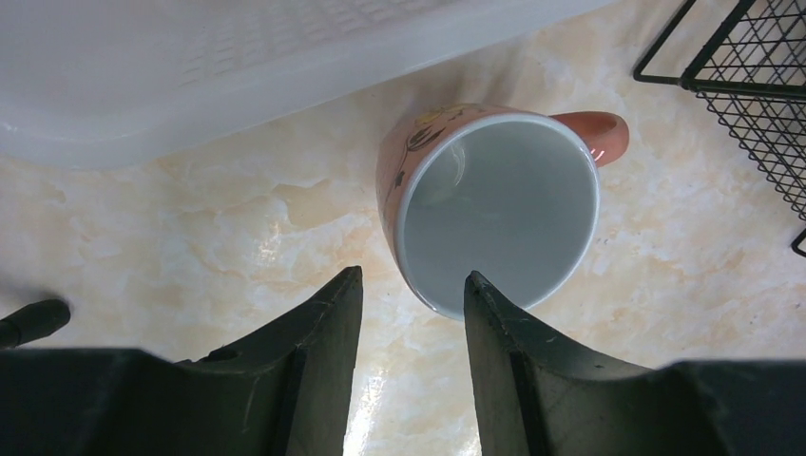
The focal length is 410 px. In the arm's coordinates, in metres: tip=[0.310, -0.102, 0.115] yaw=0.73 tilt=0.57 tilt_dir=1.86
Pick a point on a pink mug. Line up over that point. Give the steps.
Pink mug: pixel (488, 176)
Where the gripper would land: (409, 281)
Gap right in the image: about 0.063 m
Gap up in the image: about 0.018 m
Image right, in the arm's axes = (cos(yaw), sin(yaw)) = (cos(0.73), sin(0.73)) = (0.745, 0.667)
Image up, in the arm's axes = (-sin(yaw), cos(yaw)) = (-0.667, 0.745)
Move = gap right * image right + gap up * image up = 0.063 * (0.745, 0.667) + 0.018 * (-0.667, 0.745) = (0.035, 0.055) m
Target = tip + move = (0.310, -0.102) + (0.035, 0.055) = (0.345, -0.047) m
Distance to move = sqrt(0.035^2 + 0.055^2) = 0.065 m
Already lined up (within 0.02 m)? 0.065 >= 0.02, so no
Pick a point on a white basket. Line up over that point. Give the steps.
White basket: pixel (138, 78)
Where the gripper would land: (409, 281)
Gap right in the image: about -0.078 m
Gap up in the image: about 0.070 m
Image right, in the arm's axes = (cos(yaw), sin(yaw)) = (cos(0.73), sin(0.73)) = (0.745, 0.667)
Image up, in the arm's axes = (-sin(yaw), cos(yaw)) = (-0.667, 0.745)
Move = gap right * image right + gap up * image up = -0.078 * (0.745, 0.667) + 0.070 * (-0.667, 0.745) = (-0.105, 0.000) m
Target = tip + move = (0.310, -0.102) + (-0.105, 0.000) = (0.205, -0.102) m
Distance to move = sqrt((-0.105)^2 + 0.000^2) = 0.105 m
Already lined up (within 0.02 m)? 0.105 >= 0.02, so no
